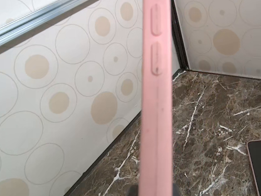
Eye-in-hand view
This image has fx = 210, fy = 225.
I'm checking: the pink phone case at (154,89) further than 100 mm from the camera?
No.
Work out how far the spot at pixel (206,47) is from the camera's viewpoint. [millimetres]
~829 mm.
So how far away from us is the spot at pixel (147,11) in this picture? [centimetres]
~7.5 cm.
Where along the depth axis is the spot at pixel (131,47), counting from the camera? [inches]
~29.5 in.
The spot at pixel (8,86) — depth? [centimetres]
~52.0 cm.
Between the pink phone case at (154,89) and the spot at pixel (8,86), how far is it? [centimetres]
~53.6 cm.
